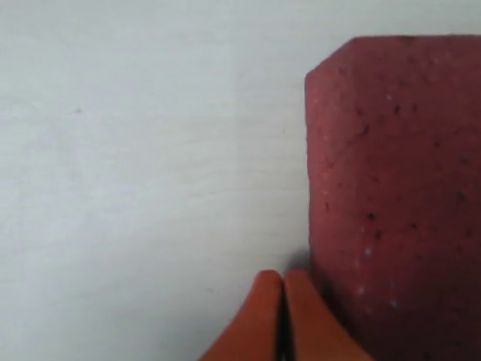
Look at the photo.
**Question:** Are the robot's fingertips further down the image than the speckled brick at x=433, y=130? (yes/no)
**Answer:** Yes.

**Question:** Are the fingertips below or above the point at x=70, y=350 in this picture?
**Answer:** Above.

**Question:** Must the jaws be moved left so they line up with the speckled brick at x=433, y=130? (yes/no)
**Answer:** No.

